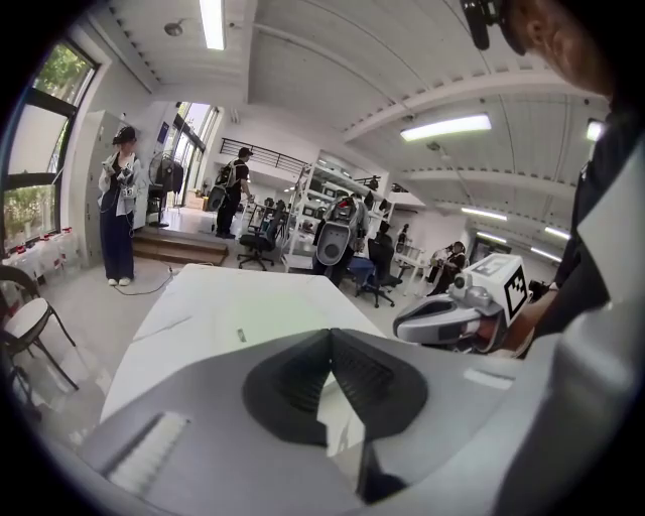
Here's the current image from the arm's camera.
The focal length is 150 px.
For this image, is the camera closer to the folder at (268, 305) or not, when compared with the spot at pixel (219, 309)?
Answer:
No
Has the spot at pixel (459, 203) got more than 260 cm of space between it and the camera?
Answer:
Yes
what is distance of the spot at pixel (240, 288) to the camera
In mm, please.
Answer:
514
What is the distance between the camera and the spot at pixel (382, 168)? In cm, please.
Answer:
328.1
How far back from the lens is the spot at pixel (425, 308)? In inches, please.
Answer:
7.5
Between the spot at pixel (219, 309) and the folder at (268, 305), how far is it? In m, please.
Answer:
0.158
